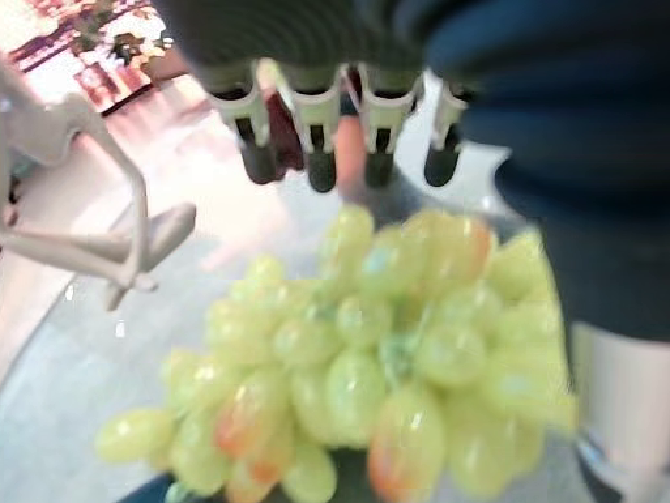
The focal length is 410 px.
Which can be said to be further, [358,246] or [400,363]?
[358,246]

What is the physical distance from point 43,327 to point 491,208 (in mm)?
368

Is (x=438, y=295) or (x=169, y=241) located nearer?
(x=438, y=295)

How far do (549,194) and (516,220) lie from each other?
8.23 inches

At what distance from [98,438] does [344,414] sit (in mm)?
105

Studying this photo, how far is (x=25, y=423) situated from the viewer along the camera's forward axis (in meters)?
0.286

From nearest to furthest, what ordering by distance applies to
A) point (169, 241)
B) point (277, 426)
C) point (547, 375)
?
point (547, 375) → point (277, 426) → point (169, 241)

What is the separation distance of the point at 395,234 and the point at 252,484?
0.387 feet

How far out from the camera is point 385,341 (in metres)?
0.156

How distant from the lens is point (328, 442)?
0.152 metres

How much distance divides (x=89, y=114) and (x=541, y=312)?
1.205ft

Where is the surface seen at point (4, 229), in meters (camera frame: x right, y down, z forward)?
(-0.241, -0.015, 0.307)

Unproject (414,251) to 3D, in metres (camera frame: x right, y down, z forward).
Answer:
(0.033, 0.000, 0.168)

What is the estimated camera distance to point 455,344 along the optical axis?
14.7 centimetres

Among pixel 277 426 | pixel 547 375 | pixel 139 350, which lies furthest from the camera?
pixel 139 350

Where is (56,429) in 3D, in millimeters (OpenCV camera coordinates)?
(-189, 121, 274)

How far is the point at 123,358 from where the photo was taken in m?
0.297

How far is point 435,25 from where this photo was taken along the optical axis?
0.057 meters

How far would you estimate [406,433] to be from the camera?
0.434 ft

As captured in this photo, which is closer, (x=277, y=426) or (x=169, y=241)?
(x=277, y=426)

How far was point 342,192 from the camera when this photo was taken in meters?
0.316

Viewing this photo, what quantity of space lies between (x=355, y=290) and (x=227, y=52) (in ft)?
0.334

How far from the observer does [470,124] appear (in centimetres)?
6.1
